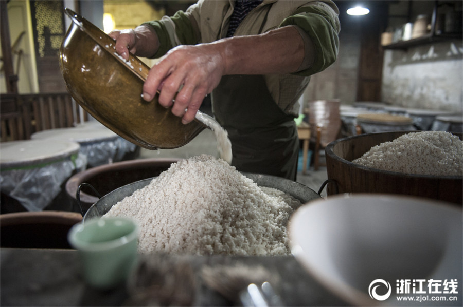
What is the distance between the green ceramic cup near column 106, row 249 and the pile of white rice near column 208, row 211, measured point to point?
28.9 centimeters
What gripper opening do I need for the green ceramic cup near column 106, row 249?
7.3 centimeters
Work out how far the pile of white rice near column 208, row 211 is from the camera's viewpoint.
62.7 centimeters
